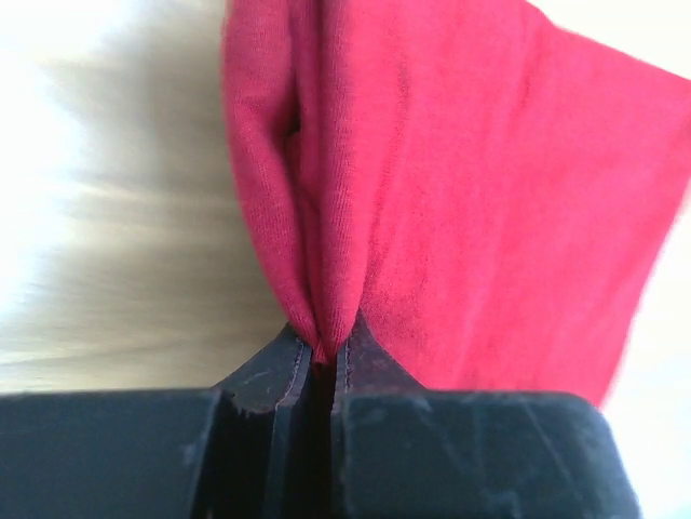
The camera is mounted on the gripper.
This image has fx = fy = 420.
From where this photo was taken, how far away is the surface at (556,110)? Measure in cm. I'd say 19.2 cm.
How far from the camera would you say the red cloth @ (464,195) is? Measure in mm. The camera is 180 mm from the red cloth @ (464,195).
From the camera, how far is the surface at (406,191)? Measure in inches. Approximately 6.4 in.
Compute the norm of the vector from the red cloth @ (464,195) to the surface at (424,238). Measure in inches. roughly 1.1 in
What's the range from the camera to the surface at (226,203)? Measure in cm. Somewhere near 14.5 cm.
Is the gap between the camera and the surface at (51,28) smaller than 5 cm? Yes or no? no
